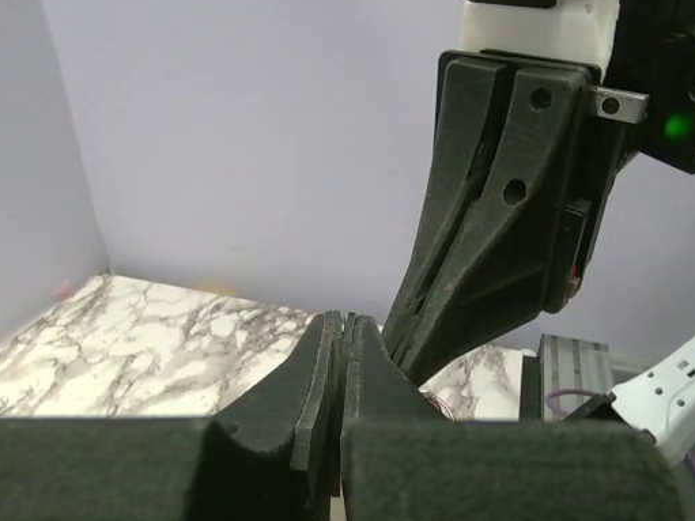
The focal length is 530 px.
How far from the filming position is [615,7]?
0.163 m

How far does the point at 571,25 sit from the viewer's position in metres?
0.168

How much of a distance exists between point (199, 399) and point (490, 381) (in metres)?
0.375

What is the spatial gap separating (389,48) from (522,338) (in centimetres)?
44.5

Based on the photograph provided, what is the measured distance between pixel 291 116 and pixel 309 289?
0.275 m

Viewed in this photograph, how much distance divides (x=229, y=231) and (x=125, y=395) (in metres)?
0.291

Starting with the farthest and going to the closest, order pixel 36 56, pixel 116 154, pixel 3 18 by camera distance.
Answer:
pixel 116 154 → pixel 36 56 → pixel 3 18

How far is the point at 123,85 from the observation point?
78.3 centimetres

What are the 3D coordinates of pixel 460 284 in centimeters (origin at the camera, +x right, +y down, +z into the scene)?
(4.0, 0.9, 18.8)

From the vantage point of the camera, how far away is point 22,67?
739 millimetres

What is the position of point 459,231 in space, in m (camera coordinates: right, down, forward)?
(0.040, -0.010, 0.192)

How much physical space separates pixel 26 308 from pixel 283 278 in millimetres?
385

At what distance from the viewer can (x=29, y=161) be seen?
77.4cm

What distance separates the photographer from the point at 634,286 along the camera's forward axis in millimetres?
699

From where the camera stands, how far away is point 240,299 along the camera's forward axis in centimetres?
86.5

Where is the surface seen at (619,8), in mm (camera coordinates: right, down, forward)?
(88, -82, 168)

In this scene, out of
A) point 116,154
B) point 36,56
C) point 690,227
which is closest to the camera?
point 690,227

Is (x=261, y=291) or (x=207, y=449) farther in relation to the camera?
(x=261, y=291)

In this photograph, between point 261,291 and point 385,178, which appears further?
point 261,291

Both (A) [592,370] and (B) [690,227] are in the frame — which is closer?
(B) [690,227]

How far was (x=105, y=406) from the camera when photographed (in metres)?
0.663

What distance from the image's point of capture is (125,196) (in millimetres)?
883

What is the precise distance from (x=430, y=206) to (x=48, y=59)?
30.76 inches
